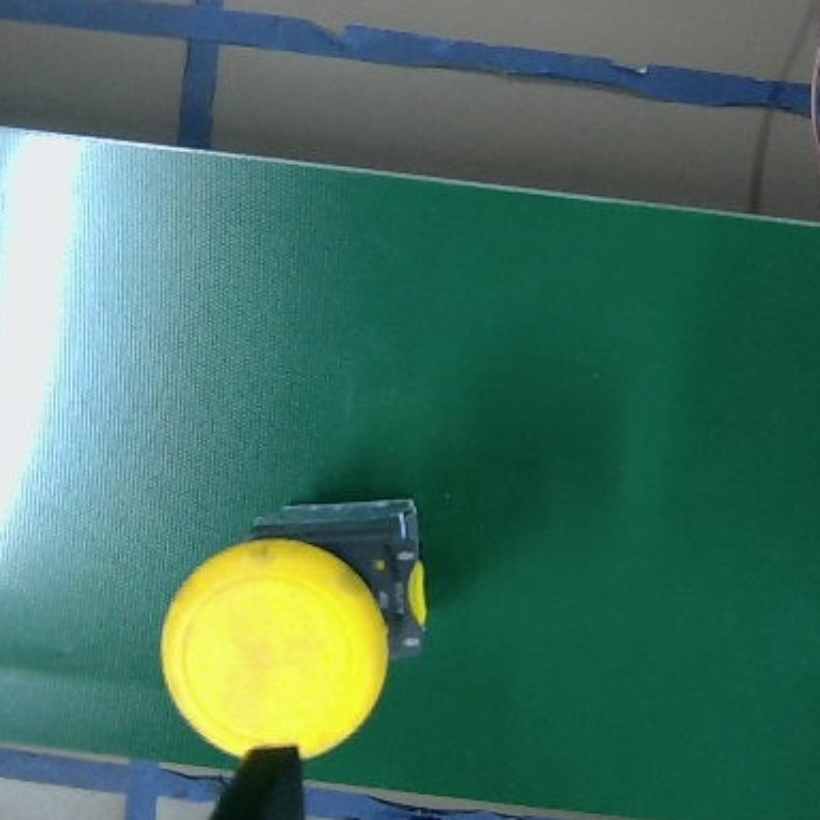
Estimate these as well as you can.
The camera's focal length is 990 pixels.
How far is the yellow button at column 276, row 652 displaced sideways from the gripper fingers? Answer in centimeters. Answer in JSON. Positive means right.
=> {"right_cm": -5.9}
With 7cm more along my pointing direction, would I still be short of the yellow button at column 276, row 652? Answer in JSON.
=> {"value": false}
